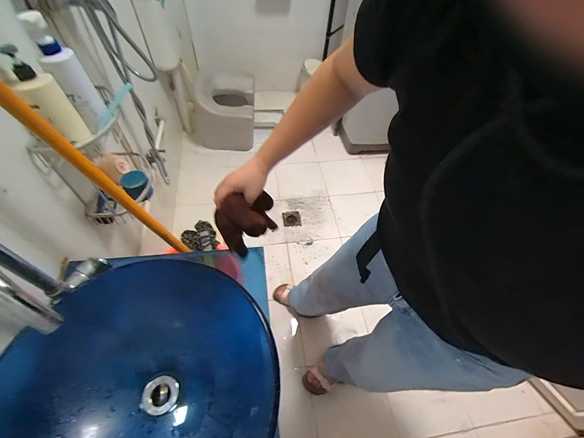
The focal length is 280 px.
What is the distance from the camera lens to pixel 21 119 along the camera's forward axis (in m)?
0.397

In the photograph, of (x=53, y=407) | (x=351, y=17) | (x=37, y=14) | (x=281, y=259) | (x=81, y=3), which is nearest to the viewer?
(x=53, y=407)

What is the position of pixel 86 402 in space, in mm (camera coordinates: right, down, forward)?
(-331, 296, 445)

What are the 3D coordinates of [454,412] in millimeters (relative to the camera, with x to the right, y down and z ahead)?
(633, 753, 1075)

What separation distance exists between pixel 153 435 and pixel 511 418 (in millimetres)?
1264

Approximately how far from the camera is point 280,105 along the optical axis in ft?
6.869

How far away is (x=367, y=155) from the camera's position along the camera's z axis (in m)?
1.827

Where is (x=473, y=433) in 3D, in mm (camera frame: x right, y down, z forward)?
(673, 795, 1024)

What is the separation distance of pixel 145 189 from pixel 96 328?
0.405 m

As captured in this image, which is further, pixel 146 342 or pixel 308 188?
pixel 308 188

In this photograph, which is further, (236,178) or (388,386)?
(388,386)

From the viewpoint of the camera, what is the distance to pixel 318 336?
123.3 cm

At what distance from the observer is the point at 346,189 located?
5.791 ft

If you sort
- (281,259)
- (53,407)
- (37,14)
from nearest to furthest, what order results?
1. (53,407)
2. (37,14)
3. (281,259)

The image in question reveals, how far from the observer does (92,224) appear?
0.739 meters

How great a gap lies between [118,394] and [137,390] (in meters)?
0.027

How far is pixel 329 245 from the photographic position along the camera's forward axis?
57.53 inches

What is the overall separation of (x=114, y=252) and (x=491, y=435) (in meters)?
1.525

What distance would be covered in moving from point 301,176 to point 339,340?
3.069ft

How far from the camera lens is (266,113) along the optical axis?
78.66 inches

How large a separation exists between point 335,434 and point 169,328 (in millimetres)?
886

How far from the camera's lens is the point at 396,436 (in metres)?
1.045

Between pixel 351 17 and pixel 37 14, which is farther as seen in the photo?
pixel 351 17
